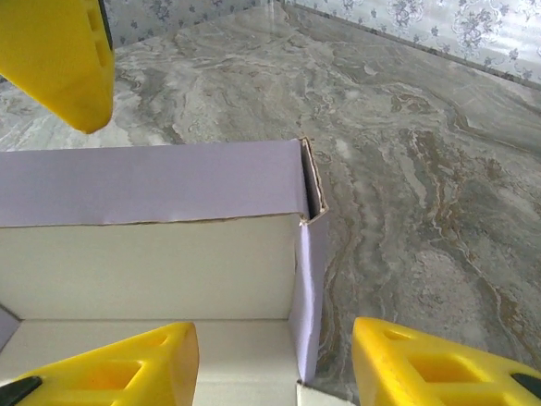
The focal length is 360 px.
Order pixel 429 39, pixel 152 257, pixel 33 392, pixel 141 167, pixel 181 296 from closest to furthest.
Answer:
pixel 33 392 < pixel 141 167 < pixel 152 257 < pixel 181 296 < pixel 429 39

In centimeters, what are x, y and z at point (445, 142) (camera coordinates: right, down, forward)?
(17.5, -6.0, 36.0)

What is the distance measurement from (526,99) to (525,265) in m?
0.25

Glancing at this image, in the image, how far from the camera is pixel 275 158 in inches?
4.98

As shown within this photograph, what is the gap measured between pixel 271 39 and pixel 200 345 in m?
0.50

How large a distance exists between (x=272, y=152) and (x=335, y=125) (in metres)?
0.28

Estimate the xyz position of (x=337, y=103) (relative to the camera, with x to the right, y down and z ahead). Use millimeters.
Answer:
(79, -118, 425)

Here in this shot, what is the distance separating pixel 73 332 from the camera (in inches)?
9.36

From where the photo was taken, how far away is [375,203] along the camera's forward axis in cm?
30.6

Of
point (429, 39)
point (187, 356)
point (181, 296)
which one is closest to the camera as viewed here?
point (187, 356)

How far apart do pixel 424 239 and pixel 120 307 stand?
0.725ft

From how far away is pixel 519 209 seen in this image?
0.29m

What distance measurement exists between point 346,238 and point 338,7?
53.6 centimetres

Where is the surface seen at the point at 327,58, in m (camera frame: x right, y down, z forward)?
(0.082, -0.207, 0.514)

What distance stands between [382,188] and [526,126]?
0.619 feet

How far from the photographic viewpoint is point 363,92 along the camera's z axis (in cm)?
43.9

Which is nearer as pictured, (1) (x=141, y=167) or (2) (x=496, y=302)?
(1) (x=141, y=167)

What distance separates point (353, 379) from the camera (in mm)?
208

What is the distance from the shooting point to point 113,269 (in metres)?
0.19

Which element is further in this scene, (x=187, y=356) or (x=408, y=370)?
(x=187, y=356)

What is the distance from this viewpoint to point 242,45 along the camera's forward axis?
564mm

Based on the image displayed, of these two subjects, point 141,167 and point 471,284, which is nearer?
point 141,167

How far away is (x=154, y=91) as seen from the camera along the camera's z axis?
47.4 cm
